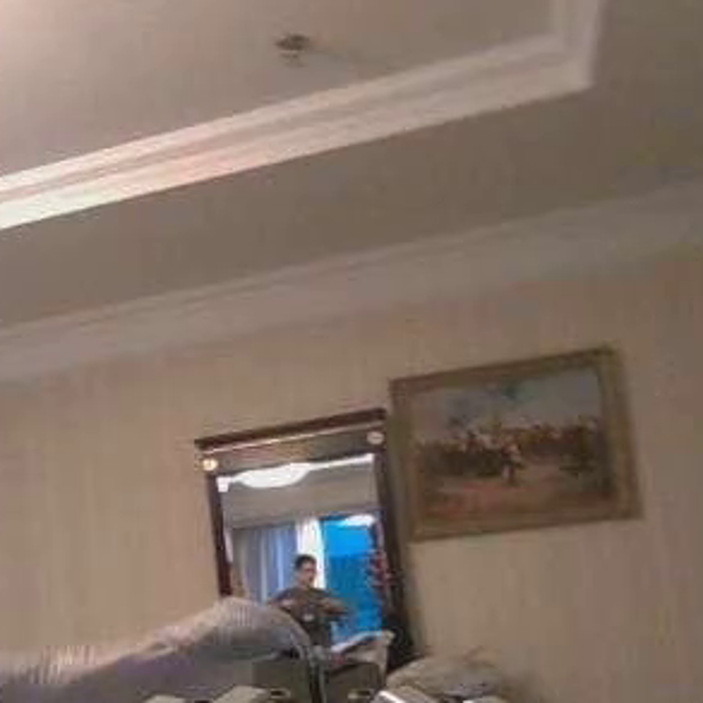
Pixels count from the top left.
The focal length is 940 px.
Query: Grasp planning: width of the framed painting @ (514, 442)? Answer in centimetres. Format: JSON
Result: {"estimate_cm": 61.8}
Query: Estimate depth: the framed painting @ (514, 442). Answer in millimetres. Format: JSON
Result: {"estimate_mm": 3481}
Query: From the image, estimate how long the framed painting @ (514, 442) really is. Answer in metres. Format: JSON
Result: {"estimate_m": 0.865}
